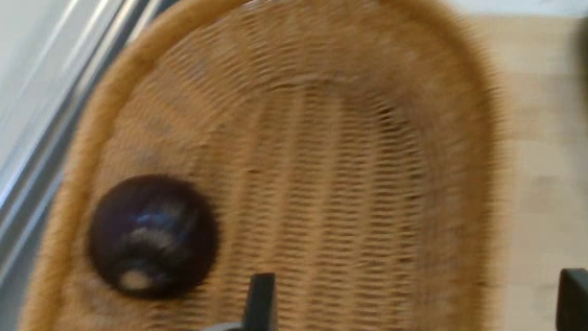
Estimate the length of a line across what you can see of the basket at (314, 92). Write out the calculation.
Real size ≈ 26.0 cm
Edge pixels: (63, 181), (503, 181)
Size in pixels = 503 - 63 = 440 px
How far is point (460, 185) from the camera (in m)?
0.389
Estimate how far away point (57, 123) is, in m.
0.554
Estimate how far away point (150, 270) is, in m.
0.369
